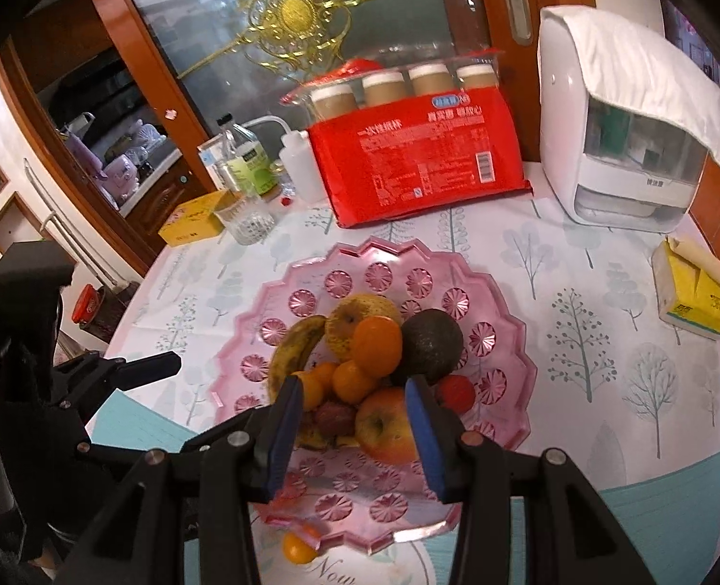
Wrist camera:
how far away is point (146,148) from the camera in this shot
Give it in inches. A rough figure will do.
approximately 44 in

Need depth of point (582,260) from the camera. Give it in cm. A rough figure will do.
approximately 29 cm

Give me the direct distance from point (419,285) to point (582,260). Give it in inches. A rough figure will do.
approximately 9 in

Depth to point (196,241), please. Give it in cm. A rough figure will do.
approximately 55 cm

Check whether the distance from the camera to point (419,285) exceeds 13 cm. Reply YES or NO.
YES

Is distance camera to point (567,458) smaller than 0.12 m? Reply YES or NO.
YES

